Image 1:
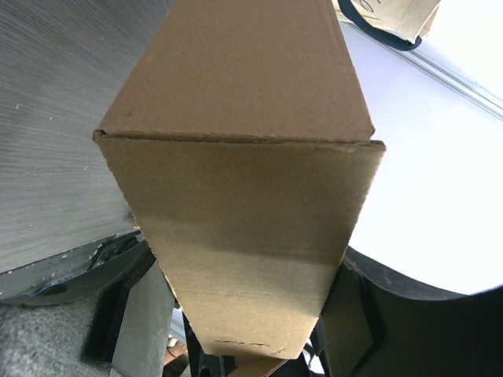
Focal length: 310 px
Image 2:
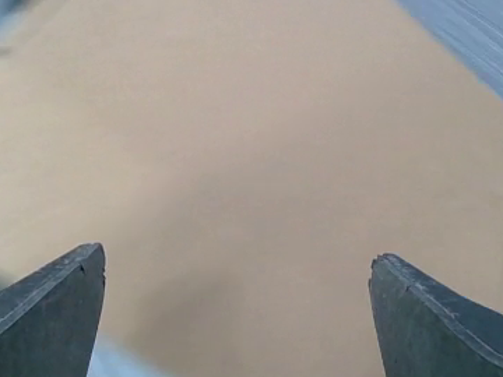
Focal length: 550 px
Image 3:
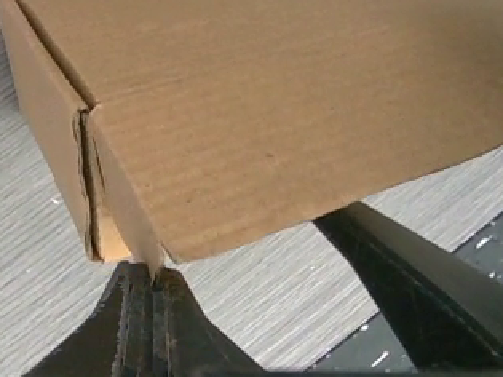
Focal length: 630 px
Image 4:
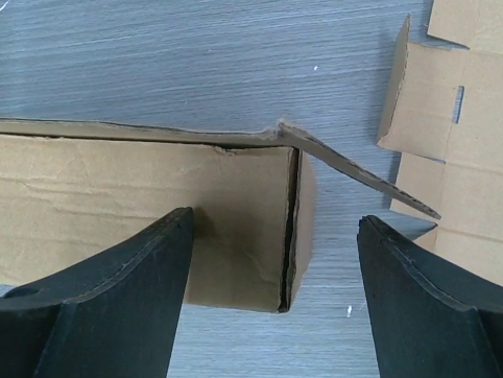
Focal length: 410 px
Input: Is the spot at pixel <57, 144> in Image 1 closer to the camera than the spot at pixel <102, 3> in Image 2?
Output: No
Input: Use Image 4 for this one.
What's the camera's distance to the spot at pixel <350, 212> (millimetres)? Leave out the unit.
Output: 315
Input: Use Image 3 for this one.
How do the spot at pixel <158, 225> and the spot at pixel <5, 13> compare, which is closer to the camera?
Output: spot at pixel <158, 225>
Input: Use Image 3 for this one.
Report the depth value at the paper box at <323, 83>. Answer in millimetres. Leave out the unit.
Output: 157
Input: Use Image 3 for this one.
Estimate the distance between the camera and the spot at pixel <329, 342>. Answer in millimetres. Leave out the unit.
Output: 362
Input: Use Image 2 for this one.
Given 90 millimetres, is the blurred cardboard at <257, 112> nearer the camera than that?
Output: No
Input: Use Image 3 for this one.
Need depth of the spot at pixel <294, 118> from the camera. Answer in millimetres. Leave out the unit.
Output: 146
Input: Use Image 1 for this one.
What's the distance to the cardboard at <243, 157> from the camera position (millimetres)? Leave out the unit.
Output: 55
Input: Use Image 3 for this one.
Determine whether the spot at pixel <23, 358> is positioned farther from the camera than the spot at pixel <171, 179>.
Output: Yes
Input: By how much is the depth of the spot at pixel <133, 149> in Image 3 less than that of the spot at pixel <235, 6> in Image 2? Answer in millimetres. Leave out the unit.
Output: 105
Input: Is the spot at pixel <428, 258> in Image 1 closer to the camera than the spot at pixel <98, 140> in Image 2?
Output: No
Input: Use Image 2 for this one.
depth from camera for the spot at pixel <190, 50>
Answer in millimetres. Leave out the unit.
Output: 223
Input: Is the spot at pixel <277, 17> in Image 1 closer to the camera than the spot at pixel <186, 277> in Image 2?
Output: Yes
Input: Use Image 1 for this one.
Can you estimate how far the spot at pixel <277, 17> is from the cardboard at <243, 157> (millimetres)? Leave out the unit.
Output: 49
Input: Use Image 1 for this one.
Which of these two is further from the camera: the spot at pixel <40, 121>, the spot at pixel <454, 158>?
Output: spot at pixel <454, 158>
